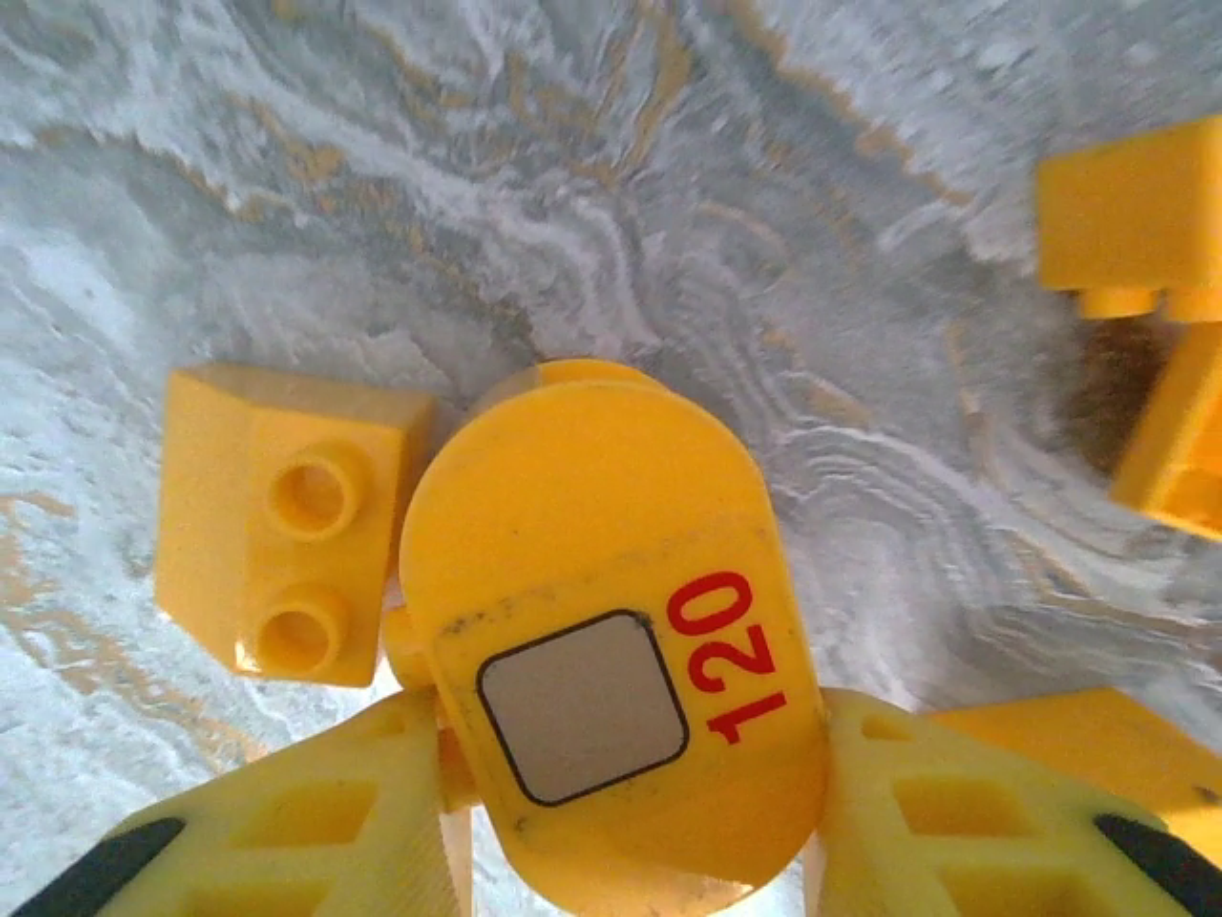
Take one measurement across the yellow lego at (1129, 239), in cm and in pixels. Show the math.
Real size ≈ 2.3 cm
Edge pixels: (1129, 140), (1129, 314)
Size in pixels = 314 − 140 = 174 px
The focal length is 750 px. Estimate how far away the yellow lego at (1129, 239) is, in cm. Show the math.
Depth = focal length × real size / size in pixels = 750 × 2.3 / 174 = 9.9 cm
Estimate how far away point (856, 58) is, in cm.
10.6
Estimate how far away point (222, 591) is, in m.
0.09
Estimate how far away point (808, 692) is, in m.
0.08
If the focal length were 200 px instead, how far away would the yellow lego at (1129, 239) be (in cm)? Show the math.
Depth = focal length × real size / size in pixels = 200 × 2.3 / 174 = 2.6 cm
